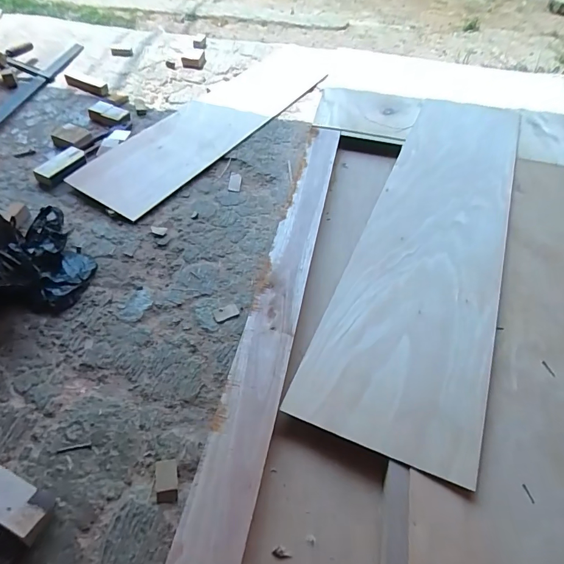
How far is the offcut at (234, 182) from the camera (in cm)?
106.3
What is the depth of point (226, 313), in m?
0.776
